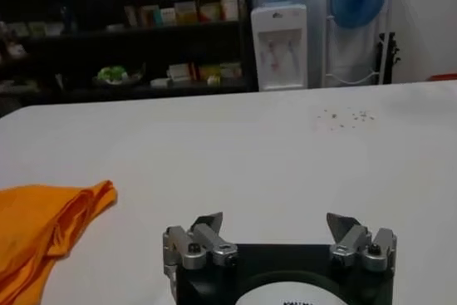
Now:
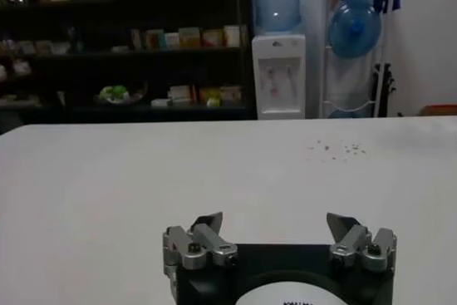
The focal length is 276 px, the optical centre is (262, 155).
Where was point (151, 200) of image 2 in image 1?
[160, 173]
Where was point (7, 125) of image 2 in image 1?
[6, 110]
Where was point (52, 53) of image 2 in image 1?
[46, 34]
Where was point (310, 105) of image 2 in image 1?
[312, 79]
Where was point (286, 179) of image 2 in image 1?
[294, 148]
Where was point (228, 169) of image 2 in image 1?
[234, 141]
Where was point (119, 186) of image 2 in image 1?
[126, 161]
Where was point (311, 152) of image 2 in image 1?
[318, 121]
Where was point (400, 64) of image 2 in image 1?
[406, 32]
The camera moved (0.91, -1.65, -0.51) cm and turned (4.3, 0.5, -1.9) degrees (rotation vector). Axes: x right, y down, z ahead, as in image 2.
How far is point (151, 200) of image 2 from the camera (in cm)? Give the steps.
Same point in image 1: (160, 173)
Lens distortion: small
With the camera's turn undone = (160, 173) rotated by (-4.3, -0.5, 1.9) degrees = (156, 191)
Shift in y = 191 − 200 = -9 px, too small to triangulate
Estimated depth ≈ 43.8 cm
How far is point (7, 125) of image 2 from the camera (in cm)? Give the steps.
Same point in image 1: (6, 110)
Lens distortion: small
With the camera's turn undone = (6, 110) rotated by (-4.3, -0.5, 1.9) degrees = (6, 122)
Shift in y = 122 − 125 = -3 px, too small to triangulate
Estimated depth ≈ 239.3 cm
